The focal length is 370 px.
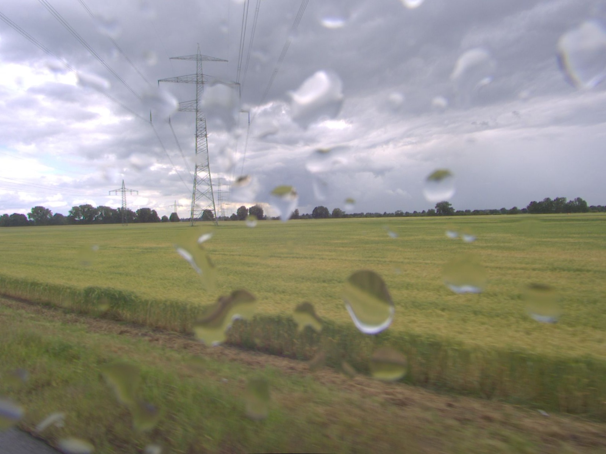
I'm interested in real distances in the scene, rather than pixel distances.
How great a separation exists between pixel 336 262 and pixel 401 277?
5767 mm

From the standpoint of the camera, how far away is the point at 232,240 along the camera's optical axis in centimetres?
4206

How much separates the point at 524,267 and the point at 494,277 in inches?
131

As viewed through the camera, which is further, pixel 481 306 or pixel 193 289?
pixel 193 289

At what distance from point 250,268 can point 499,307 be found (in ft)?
33.2

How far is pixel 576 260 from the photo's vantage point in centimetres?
1783

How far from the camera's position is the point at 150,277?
43.4 feet

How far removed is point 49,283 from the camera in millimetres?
10982

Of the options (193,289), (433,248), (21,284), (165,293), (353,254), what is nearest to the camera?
(165,293)

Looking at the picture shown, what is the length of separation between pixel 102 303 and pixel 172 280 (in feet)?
8.68

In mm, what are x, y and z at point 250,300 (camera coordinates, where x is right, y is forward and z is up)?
(-1245, 8767, -1686)

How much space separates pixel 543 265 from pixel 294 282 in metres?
11.2

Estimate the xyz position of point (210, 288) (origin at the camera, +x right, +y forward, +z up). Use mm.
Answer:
(-2673, 10572, -1693)

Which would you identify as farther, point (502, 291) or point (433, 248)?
point (433, 248)

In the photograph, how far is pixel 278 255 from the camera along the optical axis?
22.1 m

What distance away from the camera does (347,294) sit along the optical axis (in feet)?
31.5

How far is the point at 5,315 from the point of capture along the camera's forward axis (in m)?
7.12

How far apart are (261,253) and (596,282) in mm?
16794

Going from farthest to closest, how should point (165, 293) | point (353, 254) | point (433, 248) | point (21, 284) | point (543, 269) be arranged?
point (433, 248) → point (353, 254) → point (543, 269) → point (21, 284) → point (165, 293)

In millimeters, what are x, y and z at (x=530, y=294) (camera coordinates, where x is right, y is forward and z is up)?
(5862, 9809, -1678)

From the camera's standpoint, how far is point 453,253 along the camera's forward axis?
905 inches

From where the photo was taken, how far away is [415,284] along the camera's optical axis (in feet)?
37.3

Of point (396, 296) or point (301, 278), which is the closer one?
point (396, 296)
